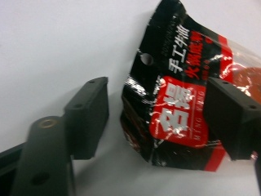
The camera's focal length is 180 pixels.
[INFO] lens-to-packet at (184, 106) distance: 10.5 cm.
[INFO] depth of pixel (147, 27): 12.4 cm.
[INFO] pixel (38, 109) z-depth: 10.3 cm.
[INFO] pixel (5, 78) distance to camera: 10.5 cm.
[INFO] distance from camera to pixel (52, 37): 12.1 cm.
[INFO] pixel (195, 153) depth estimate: 9.8 cm.
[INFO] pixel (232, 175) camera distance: 10.9 cm.
